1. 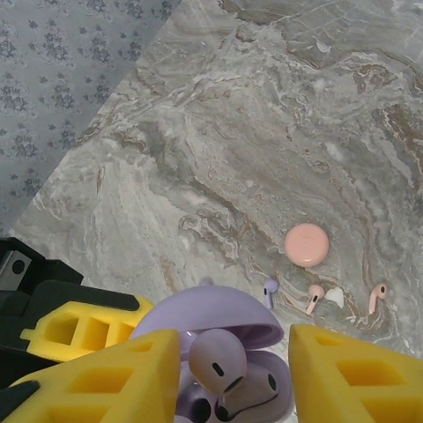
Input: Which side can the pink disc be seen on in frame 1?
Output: right
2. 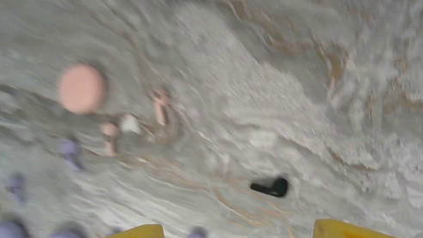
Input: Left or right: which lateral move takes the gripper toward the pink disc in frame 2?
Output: left
